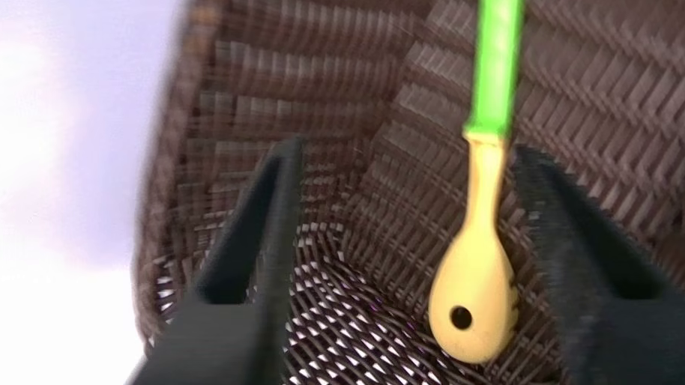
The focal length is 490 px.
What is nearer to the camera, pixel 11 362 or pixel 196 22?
pixel 196 22

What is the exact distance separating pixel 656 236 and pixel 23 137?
21.4 centimetres

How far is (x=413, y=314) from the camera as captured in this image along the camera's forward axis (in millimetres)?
239

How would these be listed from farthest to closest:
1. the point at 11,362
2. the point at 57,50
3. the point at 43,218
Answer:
the point at 11,362 → the point at 43,218 → the point at 57,50

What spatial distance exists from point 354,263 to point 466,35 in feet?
0.420

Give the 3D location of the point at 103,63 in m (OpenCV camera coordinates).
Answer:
(-0.075, -0.041, 0.156)

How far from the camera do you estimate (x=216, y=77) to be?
169mm

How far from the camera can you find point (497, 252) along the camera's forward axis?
19.2 centimetres

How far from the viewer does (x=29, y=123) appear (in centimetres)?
15.2

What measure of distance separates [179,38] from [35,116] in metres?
0.050

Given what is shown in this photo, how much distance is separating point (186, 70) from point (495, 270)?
0.137 metres

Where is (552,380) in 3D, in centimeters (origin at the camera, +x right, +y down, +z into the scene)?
(8.8, 7.9, 19.9)

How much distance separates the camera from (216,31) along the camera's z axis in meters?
0.159

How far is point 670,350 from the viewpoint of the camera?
0.077 meters

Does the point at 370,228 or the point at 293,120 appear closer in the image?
the point at 293,120

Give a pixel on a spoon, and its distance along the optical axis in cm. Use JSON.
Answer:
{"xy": [487, 184], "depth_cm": 19.1}

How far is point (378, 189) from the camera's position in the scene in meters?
0.241

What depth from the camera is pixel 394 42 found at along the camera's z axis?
208mm
